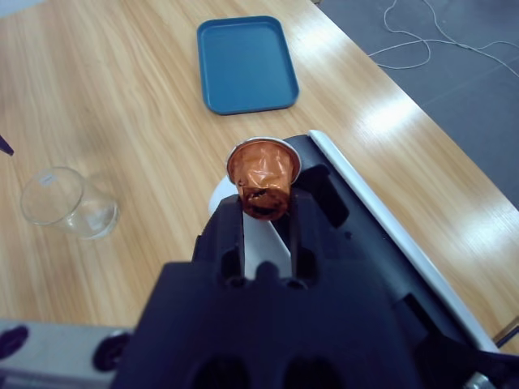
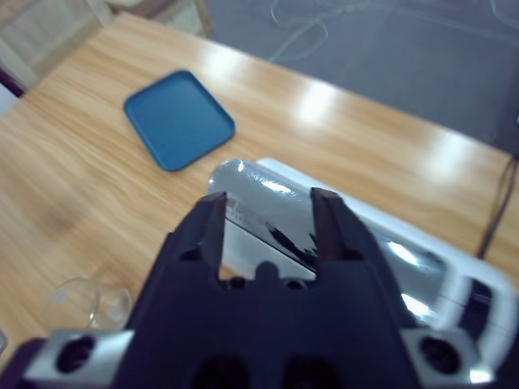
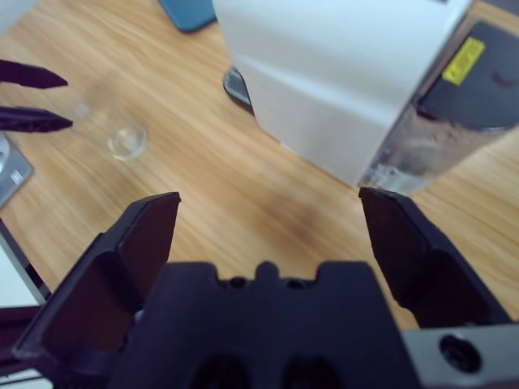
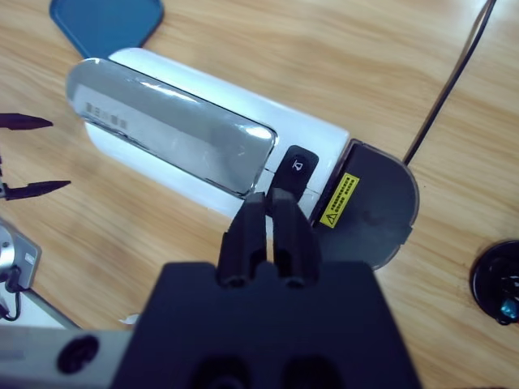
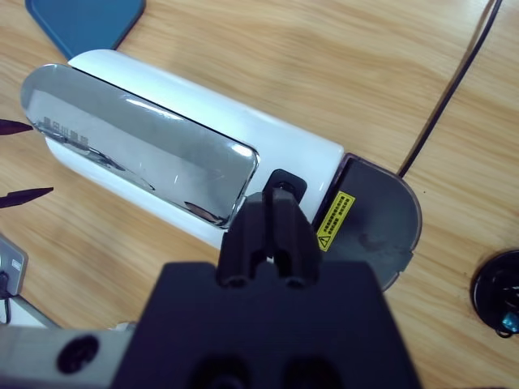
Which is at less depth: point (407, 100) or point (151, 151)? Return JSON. {"estimate": "point (151, 151)"}
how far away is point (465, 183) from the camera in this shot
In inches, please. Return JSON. {"estimate_in": 12.0}
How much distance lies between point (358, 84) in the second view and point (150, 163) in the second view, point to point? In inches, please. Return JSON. {"estimate_in": 57.8}
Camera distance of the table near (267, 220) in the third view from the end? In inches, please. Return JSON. {"estimate_in": 13.0}
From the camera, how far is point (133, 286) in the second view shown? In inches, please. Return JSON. {"estimate_in": 14.9}
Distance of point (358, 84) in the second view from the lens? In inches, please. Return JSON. {"estimate_in": 59.1}
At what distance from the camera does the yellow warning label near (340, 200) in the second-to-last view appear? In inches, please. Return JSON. {"estimate_in": 7.8}
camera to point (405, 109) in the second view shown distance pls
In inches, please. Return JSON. {"estimate_in": 54.8}
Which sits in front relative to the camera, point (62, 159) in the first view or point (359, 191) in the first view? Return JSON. {"estimate": "point (359, 191) in the first view"}
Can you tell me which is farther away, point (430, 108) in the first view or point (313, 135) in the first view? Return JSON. {"estimate": "point (430, 108) in the first view"}
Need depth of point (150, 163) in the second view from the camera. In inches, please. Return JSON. {"estimate_in": 18.5}
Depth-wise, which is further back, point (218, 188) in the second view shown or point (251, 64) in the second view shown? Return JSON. {"estimate": "point (251, 64) in the second view shown"}
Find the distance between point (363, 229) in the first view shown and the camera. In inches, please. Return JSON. {"estimate_in": 4.8}
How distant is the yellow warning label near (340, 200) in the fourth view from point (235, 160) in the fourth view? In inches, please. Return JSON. {"estimate_in": 3.7}
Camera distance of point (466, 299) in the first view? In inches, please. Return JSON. {"estimate_in": 12.7}
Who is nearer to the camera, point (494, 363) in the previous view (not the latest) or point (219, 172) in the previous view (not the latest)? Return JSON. {"estimate": "point (219, 172) in the previous view (not the latest)"}
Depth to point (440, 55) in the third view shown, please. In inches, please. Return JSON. {"estimate_in": 6.2}
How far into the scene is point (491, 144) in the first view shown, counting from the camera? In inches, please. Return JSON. {"estimate_in": 52.7}
